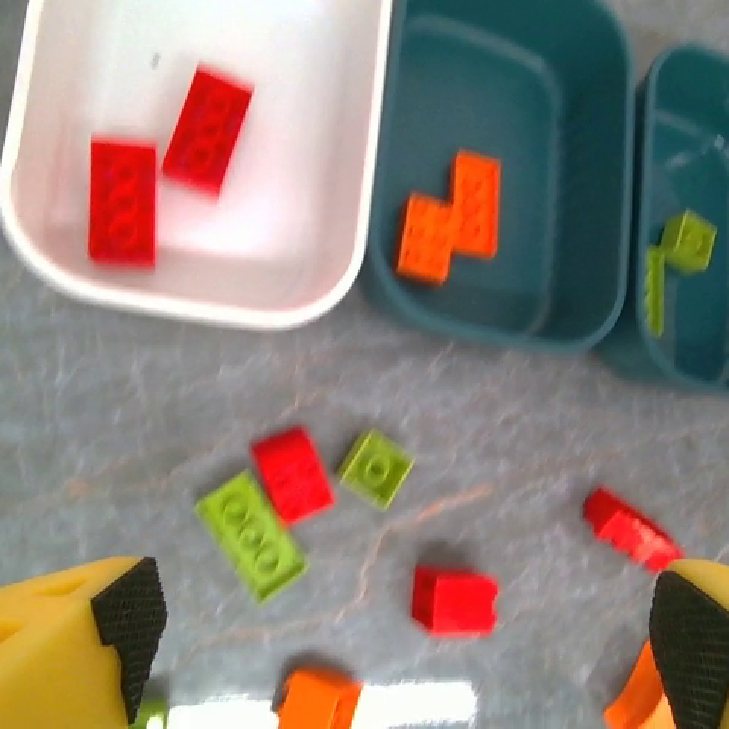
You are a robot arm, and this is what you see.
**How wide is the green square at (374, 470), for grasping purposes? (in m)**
Approximately 0.034 metres

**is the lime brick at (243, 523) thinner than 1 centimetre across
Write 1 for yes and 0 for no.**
0

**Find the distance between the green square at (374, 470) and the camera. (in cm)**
Approximately 34.1 centimetres

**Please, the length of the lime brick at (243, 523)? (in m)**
Approximately 0.064 metres

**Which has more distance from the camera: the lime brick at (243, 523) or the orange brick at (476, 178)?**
The orange brick

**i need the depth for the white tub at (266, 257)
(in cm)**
Approximately 34.8 centimetres

